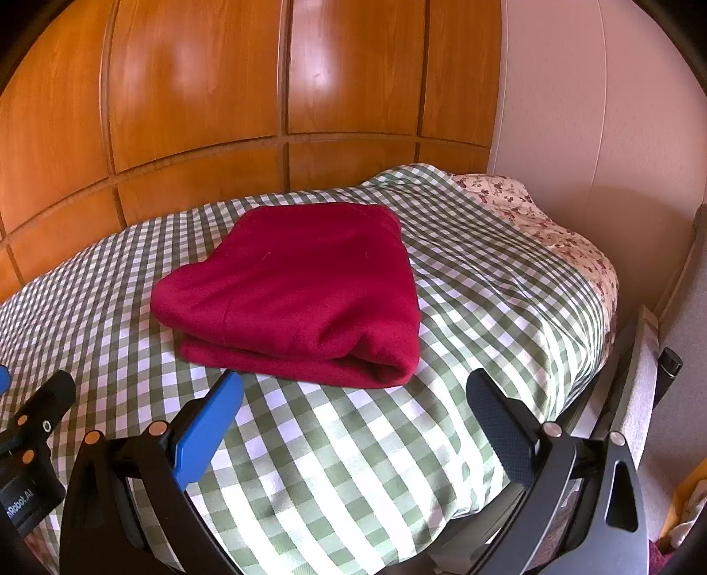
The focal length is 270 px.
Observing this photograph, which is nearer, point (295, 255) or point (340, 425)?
point (340, 425)

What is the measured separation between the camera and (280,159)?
1.726ft

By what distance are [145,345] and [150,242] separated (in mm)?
250

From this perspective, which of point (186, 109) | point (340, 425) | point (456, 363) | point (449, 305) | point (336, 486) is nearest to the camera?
point (336, 486)

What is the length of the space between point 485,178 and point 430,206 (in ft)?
0.907

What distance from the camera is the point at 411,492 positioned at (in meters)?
0.134

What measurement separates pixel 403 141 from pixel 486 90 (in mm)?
365

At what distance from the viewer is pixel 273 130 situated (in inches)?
19.06

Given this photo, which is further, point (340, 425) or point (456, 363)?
point (456, 363)

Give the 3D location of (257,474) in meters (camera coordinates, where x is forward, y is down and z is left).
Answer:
(0.131, 0.115, 0.059)

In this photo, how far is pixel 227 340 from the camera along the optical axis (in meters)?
0.160

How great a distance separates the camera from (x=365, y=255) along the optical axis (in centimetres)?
22.8

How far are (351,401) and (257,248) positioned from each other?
0.147m

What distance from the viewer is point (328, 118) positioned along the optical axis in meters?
0.515

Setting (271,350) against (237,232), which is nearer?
(271,350)

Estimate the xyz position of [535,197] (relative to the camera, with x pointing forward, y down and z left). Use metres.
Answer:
(0.696, -0.296, -0.586)

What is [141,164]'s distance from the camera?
0.370 metres

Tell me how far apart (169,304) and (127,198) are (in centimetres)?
44.5

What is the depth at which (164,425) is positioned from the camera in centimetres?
6.1

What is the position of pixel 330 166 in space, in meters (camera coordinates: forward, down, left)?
(0.581, -0.280, 0.053)

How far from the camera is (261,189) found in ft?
1.757

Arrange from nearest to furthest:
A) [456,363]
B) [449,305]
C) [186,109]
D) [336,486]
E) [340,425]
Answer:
[336,486] < [340,425] < [456,363] < [449,305] < [186,109]

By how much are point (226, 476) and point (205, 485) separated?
17 millimetres
